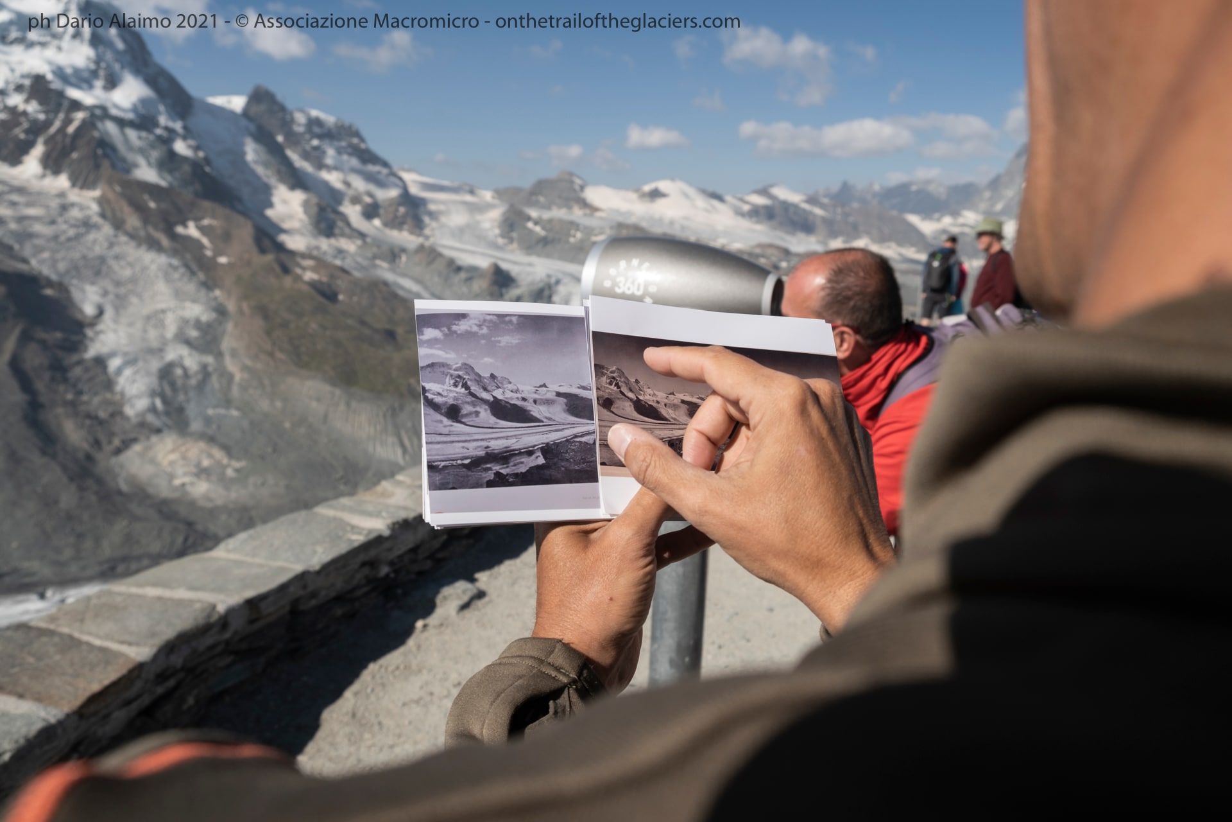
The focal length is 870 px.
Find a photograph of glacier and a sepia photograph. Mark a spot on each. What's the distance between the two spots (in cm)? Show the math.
Photograph of glacier: pixel (667, 393), depth ≈ 47.9 cm
Sepia photograph: pixel (675, 393), depth ≈ 47.7 cm
Offset across the image ≈ 0.5 cm
Depth offset = 47.9 - 47.7 = 0.2 cm
Straight-line distance = sqrt(offset across the image^2 + depth offset^2) = sqrt(0.5^2 + 0.2^2) = 0.5 cm
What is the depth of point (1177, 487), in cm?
17.3
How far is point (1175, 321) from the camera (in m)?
0.18
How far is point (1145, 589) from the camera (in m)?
0.17
